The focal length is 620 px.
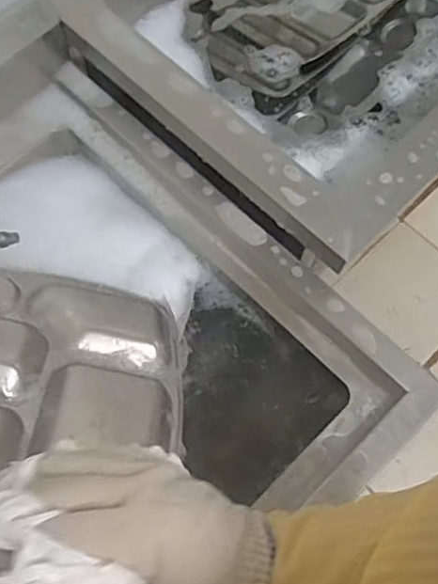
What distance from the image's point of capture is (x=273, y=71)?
1.007 meters

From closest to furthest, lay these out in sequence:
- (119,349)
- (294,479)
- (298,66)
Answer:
(119,349) < (294,479) < (298,66)

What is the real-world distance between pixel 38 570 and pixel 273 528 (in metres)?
0.161

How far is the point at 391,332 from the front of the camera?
167.5 centimetres

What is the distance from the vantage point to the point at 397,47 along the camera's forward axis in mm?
1112

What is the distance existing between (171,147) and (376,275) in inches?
37.72

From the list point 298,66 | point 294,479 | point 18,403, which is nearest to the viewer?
point 18,403

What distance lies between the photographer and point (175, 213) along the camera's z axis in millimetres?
887

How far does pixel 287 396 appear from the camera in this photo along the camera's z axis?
86.7 cm

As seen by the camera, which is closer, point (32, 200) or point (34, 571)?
point (34, 571)

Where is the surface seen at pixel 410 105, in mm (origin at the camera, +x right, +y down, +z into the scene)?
(299, -294, 992)

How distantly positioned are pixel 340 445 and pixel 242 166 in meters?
0.365

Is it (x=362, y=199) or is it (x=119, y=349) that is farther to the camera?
(x=362, y=199)

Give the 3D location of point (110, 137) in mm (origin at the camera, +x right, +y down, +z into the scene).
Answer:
(-164, -232, 923)

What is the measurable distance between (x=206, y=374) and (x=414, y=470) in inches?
36.69

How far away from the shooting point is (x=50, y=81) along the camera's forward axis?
963 mm

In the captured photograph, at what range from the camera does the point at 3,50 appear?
873mm

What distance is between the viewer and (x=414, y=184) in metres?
0.807

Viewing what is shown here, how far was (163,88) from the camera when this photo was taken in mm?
823

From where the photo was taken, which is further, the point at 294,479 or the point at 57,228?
the point at 57,228

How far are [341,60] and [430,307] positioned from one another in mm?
855

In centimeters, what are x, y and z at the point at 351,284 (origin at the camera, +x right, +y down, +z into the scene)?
(34.6, -2.1, 167.5)

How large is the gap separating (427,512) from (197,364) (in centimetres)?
49.6
